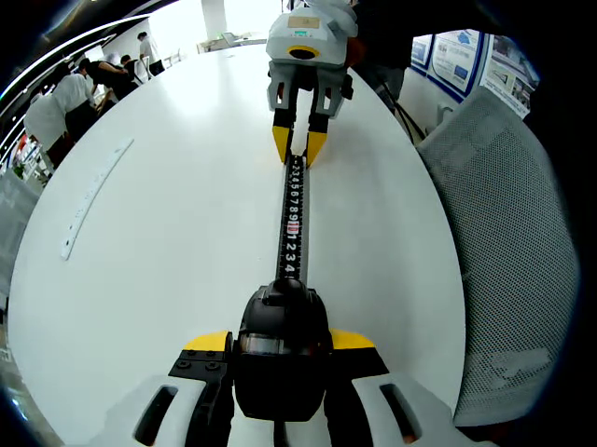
Need to know the nearer one: the spot at pixel column 222, row 203 or the case near column 282, row 345.
a. the case near column 282, row 345 b. the spot at pixel column 222, row 203
Answer: a. the case near column 282, row 345
How far does the camera sit from the spot at pixel column 424, row 327?
a. 11.7 in b. 5.5 in
Answer: b. 5.5 in
Does the blade near column 291, row 209 lie farther from the camera than the spot at pixel column 216, row 321?
a. No b. Yes
Answer: b. Yes
Estimate the distance from the camera to the spot at pixel column 423, row 294.
a. 8.6 in b. 12.2 in c. 6.1 in
Answer: c. 6.1 in
What's the range from the camera to the spot at pixel column 304, row 256?
a. 3.4 in b. 6.9 in
Answer: b. 6.9 in
Distance of the spot at pixel column 281, row 252 from the lens?
a. 17.1 in b. 26.9 in c. 10.9 in d. 6.9 in
Answer: d. 6.9 in
The spot at pixel column 236, row 284 is how far from the camera?
a. 3.9 in b. 1.3 in c. 2.2 in d. 6.7 in
Answer: d. 6.7 in
